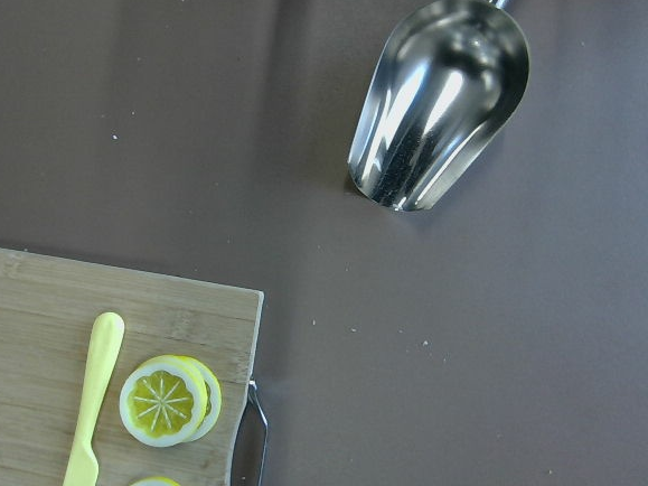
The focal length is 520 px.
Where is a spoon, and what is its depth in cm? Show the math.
Pixel: (450, 77)
Endpoints: (385, 47), (519, 101)
Apparent span = √((519 - 385)² + (101 - 47)²) = 144 px
Real span ≈ 9.7 cm
Depth = focal length × real span / apparent span = 520 × 9.7 / 144 = 35.0 cm
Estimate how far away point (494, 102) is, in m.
0.354
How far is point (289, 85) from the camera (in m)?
0.394
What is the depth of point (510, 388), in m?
0.367
